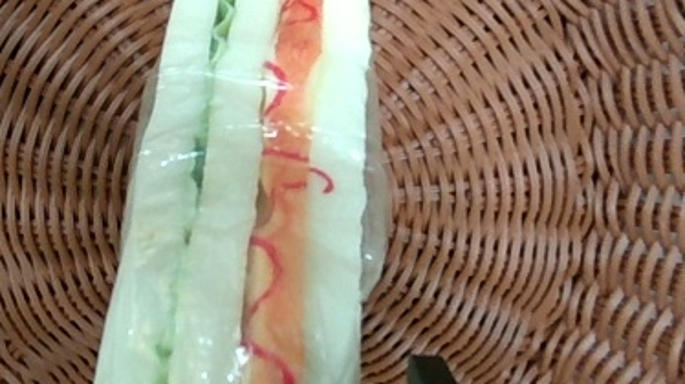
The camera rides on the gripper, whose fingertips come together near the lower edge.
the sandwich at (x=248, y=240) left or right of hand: Right.
